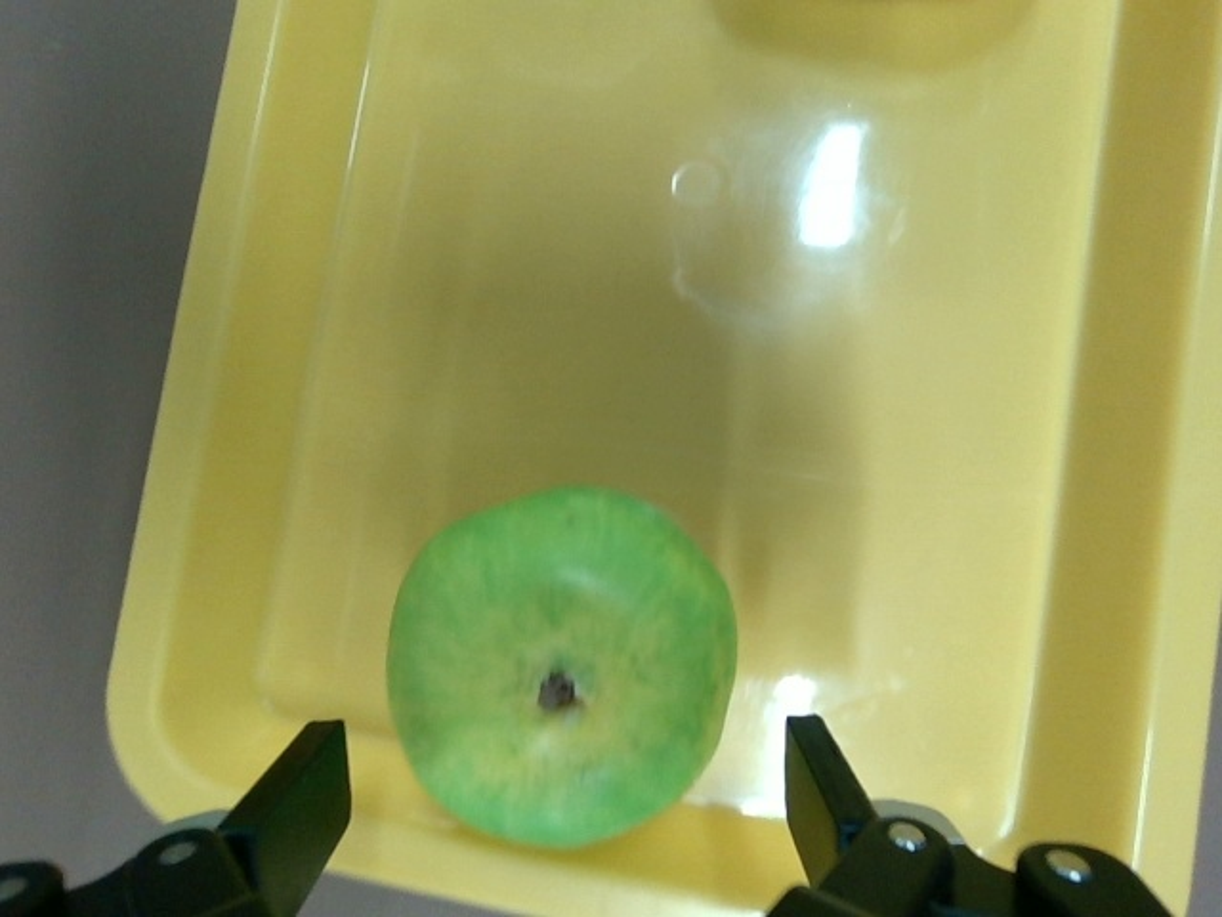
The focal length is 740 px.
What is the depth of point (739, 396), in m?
0.21
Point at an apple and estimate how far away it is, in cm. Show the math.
Pixel: (562, 654)
Edge pixels: (562, 488), (562, 847)
Size in the image = 847 - 488 = 359 px
True size ≈ 6.8 cm
Depth = focal length * true size / size in the image = 740 * 6.8 / 359 = 14.0 cm
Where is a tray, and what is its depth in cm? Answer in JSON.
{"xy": [837, 277], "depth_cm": 20.7}
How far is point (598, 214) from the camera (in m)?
0.21
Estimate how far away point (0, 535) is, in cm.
22.9
